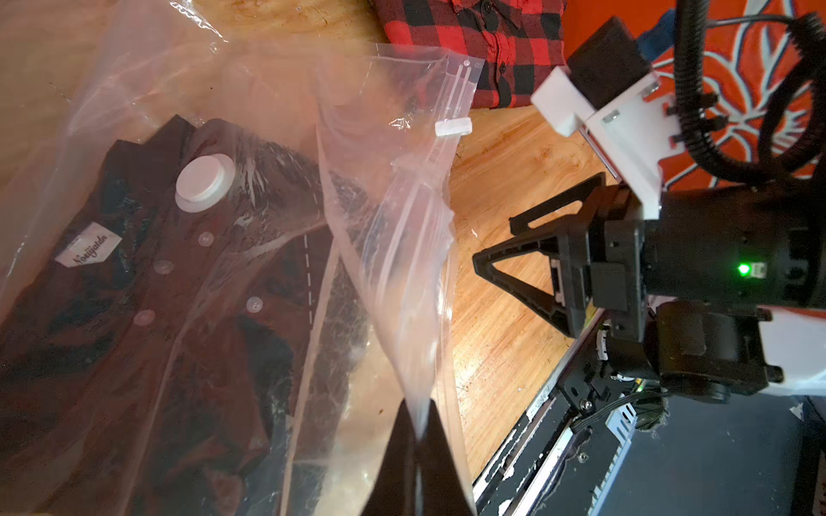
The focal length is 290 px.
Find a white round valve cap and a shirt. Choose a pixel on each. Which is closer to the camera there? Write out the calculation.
White round valve cap: pixel (208, 174), depth ≈ 23.5 cm
Shirt: pixel (509, 33), depth ≈ 41.2 cm
Compare the depths: 23.5 < 41.2
Closer: white round valve cap
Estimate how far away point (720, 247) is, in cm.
14.3
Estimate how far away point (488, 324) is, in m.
0.338
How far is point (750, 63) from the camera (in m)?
0.382
